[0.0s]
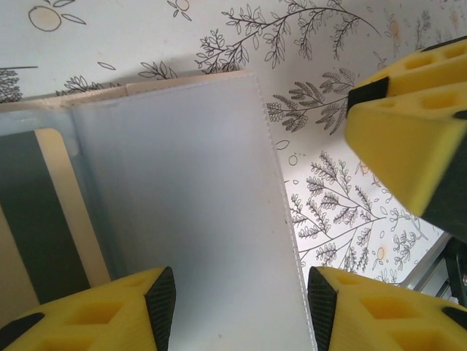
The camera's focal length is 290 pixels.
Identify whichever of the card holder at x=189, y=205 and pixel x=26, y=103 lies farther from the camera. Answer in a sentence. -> It would be the card holder at x=189, y=205.
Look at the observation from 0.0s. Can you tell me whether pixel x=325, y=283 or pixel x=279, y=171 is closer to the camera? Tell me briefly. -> Pixel x=325, y=283, by the look of it.
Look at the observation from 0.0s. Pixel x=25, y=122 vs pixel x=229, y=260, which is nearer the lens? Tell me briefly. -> Closer: pixel x=25, y=122
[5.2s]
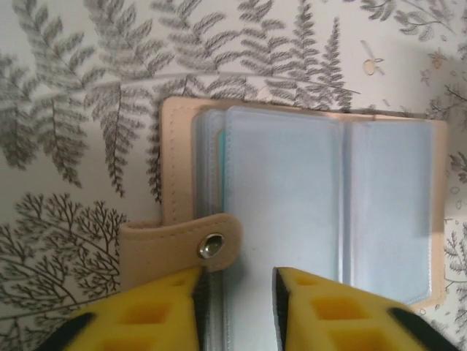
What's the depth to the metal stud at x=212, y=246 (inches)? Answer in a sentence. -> It's about 3.6 in away.
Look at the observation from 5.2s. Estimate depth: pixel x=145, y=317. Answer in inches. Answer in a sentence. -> The depth is 2.8 in.
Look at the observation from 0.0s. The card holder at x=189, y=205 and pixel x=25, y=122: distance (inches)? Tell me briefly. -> roughly 2.3 in
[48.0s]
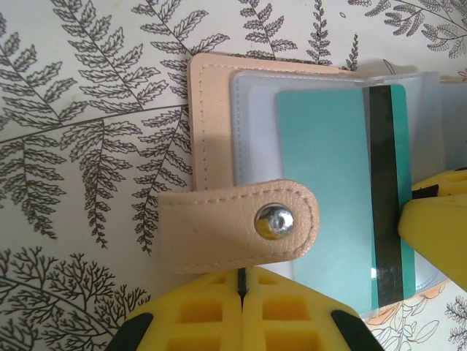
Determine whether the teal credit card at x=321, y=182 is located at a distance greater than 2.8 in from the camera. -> yes
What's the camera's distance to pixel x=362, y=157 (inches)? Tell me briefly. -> Roughly 4.2 in.
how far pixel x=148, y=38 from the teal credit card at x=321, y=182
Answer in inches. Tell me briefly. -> 2.9 in or so.
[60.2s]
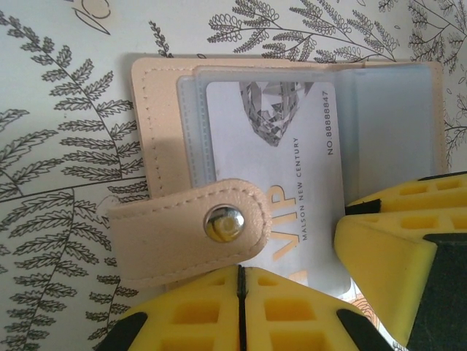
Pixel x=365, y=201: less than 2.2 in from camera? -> no
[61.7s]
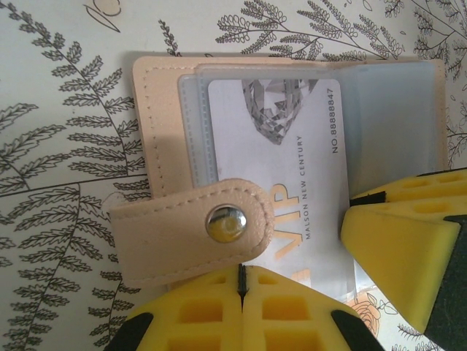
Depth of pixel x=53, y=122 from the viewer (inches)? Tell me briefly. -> Around 3.0 in.
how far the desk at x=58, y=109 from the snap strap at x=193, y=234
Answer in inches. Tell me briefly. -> approx 2.0 in
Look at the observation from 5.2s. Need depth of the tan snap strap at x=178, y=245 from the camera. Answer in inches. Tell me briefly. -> About 3.4 in.
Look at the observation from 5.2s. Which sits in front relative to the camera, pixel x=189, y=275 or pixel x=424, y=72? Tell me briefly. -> pixel x=189, y=275
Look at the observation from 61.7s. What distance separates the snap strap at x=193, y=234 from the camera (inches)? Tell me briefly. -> Roughly 2.8 in.
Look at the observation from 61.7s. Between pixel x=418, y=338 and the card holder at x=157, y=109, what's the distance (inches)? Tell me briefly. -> Best guess: 7.1 in.
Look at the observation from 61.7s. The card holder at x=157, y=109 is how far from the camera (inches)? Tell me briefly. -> About 3.4 in from the camera.
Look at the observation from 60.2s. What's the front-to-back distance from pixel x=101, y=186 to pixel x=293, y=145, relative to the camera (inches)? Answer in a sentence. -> My estimate is 0.9 in.
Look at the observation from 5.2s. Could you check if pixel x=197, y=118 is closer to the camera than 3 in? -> no
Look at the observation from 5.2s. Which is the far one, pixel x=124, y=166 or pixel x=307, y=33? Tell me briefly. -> Probably pixel x=307, y=33.
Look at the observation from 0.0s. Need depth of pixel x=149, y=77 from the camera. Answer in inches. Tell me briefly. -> Approximately 4.3 in.
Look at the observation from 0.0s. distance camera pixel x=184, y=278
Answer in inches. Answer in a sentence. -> That's 4.4 in.
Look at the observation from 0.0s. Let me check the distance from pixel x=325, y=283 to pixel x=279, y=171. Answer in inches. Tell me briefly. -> Around 3.0 in.
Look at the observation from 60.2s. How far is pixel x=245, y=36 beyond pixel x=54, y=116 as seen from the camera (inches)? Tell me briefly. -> 1.1 in behind.
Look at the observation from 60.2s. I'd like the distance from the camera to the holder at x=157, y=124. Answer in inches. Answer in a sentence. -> It's 3.5 in away.
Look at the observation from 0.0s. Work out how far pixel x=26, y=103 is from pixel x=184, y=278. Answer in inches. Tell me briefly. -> approx 3.2 in
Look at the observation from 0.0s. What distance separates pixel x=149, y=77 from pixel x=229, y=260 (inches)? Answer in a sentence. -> It comes to 3.2 in.
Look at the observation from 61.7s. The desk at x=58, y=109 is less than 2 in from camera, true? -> no
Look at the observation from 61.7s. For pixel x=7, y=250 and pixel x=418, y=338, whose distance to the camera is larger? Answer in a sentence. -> Pixel x=418, y=338 is deeper.
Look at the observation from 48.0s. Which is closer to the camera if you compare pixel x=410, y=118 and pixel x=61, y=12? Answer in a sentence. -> The closer one is pixel x=61, y=12.
